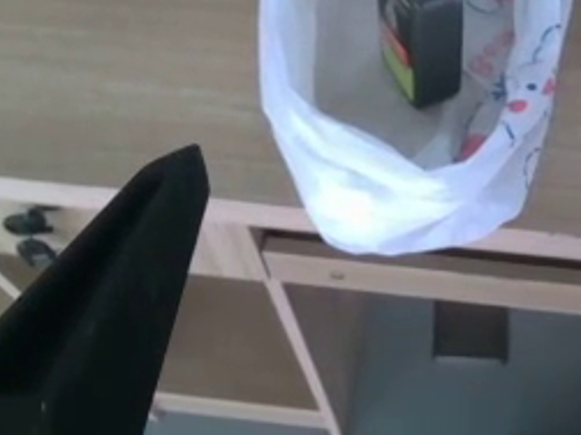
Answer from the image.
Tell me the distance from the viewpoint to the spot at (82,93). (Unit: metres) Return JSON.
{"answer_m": 0.566}
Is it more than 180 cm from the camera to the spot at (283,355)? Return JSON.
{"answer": false}
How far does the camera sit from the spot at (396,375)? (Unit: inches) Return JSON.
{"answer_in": 45.9}
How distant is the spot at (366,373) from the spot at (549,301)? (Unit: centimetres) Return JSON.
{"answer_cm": 63.8}
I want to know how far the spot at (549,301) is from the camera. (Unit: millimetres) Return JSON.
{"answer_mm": 568}
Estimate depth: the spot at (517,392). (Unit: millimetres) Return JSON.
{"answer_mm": 1121}
